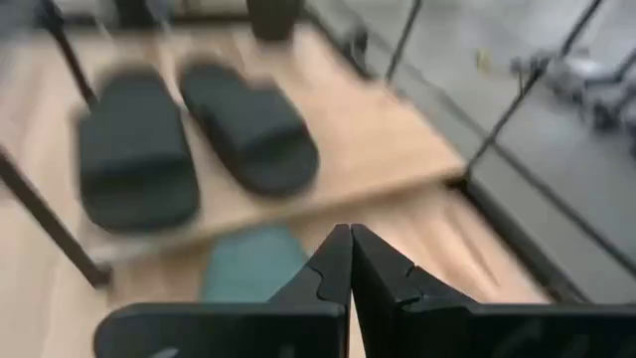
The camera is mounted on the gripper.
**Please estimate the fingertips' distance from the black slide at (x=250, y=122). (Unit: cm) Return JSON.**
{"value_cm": 22}

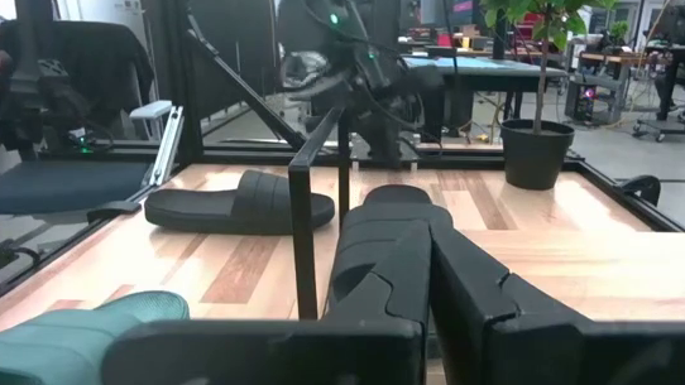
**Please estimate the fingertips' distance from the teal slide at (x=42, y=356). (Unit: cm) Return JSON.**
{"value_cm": 26}

